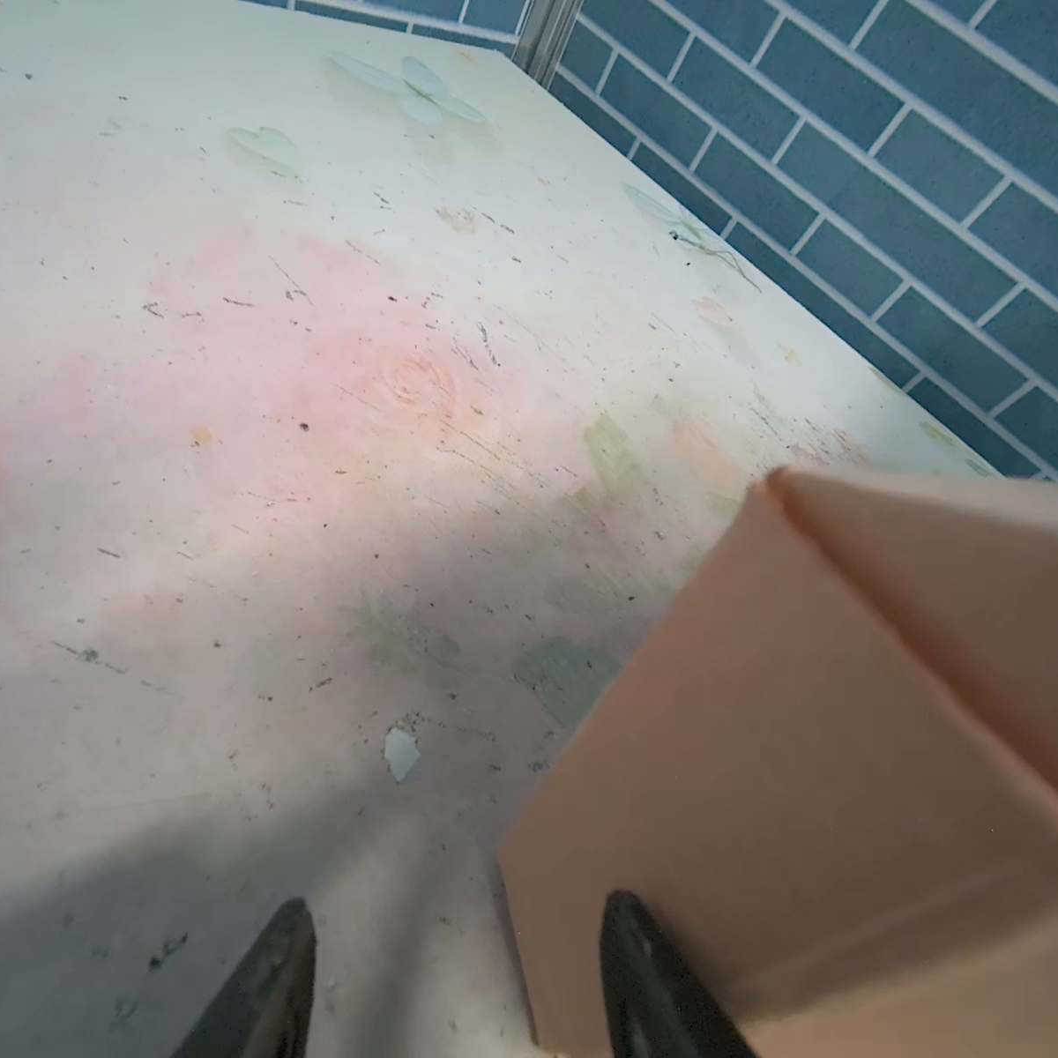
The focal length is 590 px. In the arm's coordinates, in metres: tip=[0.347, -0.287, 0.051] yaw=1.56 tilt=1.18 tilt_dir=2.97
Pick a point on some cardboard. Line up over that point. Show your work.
Cardboard: at (945, 685)
Where the gripper would land: (377, 964)
Offset right in the image ≈ 0.024 m
Offset up in the image ≈ 0.008 m
Image right, in the arm's axes = (cos(yaw), sin(yaw)) = (cos(1.56), sin(1.56)) = (0.011, 1.000)
Image up, in the arm's axes = (-sin(yaw), cos(yaw)) = (-1.000, 0.011)
Move = offset right × image right + offset up × image up = 0.024 × (0.011, 1.000) + 0.008 × (-1.000, 0.011) = (-0.008, 0.024) m
Goal = tip + move = (0.347, -0.287) + (-0.008, 0.024) = (0.339, -0.263) m
Distance to move = √((-0.008)² + 0.024²) = 0.025 m
Lined up already (within 0.02 m)? 0.025 ≥ 0.02, so no
